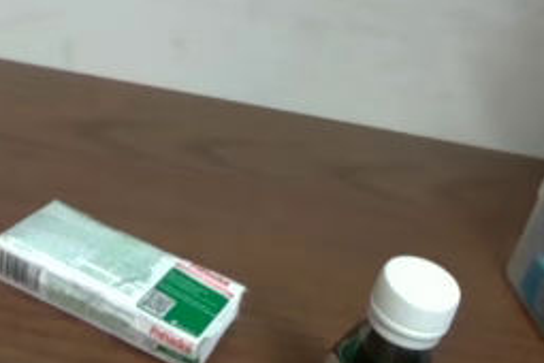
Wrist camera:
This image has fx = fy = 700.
Work out whether the box at pixel (139, 293) or the white cap is the more distant one.
box
For a two-finger grasp, how wide is the white cap? Use millimetres. Leave out the unit.
29
What is the longest dimension of the box at pixel (139, 293)? Use millimetres. Leave out the unit.
121
In this image, is the box at pixel (139, 293) narrower than 20 millimeters?
nope
